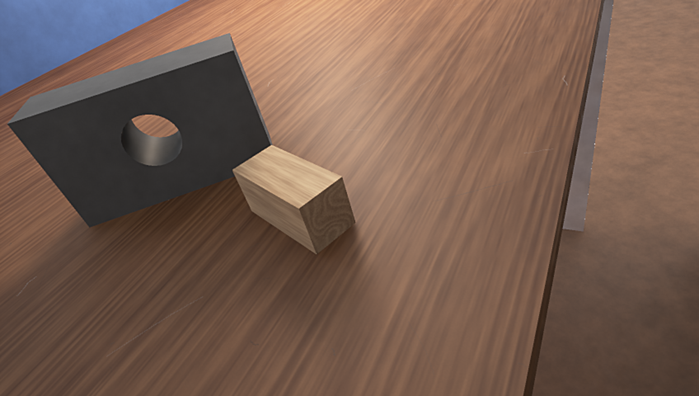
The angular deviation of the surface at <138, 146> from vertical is 29°.
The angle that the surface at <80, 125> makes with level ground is 90°.
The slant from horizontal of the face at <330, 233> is 90°.
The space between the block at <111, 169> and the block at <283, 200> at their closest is 48 mm.
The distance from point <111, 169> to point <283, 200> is 189 mm.
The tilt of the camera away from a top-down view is 53°.
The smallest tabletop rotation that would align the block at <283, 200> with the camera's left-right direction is 47°.
